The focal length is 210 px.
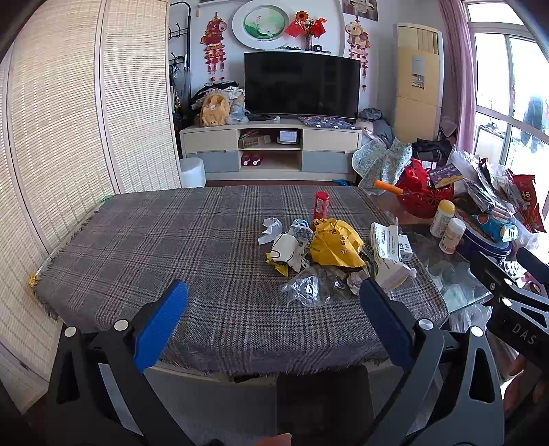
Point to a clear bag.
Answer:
(305,288)

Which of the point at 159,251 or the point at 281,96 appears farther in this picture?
the point at 281,96

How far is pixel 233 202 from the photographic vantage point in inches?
23.97

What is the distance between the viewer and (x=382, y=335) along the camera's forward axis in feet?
0.262

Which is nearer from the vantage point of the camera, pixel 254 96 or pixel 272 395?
pixel 272 395

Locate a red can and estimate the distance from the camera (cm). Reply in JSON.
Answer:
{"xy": [320, 203], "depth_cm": 45.0}

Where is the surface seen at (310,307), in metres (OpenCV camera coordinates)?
(0.056, 0.139, 0.316)

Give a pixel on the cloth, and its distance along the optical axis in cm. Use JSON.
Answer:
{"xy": [154, 247], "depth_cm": 43.2}

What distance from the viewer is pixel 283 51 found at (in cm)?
145.3

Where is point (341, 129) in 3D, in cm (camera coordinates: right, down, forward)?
(51.6, -71.7, 148.7)

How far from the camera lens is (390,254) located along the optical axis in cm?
34.0

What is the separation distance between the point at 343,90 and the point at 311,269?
1.925m

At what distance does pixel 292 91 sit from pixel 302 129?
0.490 m

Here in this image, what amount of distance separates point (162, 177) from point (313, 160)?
113.8 centimetres

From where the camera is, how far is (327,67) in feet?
4.993

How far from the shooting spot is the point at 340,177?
1722 millimetres

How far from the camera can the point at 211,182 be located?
5.617 ft

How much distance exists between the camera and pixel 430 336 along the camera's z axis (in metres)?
0.055

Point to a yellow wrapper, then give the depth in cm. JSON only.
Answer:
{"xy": [338, 245], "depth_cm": 33.2}

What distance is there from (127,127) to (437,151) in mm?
2144

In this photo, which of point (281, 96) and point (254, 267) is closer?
point (254, 267)
